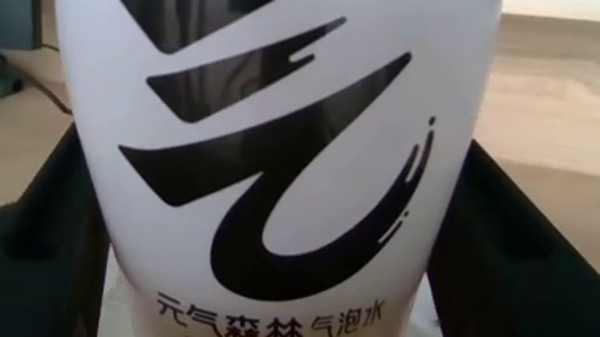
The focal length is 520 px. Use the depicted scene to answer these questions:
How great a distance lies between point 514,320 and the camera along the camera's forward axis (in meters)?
0.08

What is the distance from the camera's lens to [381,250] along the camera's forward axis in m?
0.08

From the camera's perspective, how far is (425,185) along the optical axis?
0.08 m

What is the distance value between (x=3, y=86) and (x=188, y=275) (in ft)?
1.96

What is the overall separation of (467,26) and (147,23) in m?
0.04

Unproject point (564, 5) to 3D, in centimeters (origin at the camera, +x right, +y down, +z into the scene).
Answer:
(17.8, -11.3, 38.1)

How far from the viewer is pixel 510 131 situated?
0.52 metres

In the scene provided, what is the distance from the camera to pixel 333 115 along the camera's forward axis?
6.8 cm

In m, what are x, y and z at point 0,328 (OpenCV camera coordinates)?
(-0.039, 0.021, 0.065)

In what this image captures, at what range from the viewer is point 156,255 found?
0.08 metres

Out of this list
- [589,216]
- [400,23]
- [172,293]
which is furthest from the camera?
[589,216]

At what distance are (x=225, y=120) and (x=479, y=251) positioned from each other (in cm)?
4.7

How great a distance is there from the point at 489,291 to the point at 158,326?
54mm

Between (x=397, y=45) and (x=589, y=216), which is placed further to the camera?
(x=589, y=216)

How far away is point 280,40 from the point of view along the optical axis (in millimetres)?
62

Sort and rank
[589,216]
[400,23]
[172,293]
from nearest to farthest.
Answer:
[400,23]
[172,293]
[589,216]

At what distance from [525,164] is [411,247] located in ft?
1.56

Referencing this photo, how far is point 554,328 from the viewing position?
0.08m

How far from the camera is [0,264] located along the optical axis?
0.241 feet

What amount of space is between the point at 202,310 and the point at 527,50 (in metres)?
0.46

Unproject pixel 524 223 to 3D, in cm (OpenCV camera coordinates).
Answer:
(3.6, 0.9, 9.3)

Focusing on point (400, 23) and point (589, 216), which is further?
point (589, 216)

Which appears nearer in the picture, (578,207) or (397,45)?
(397,45)
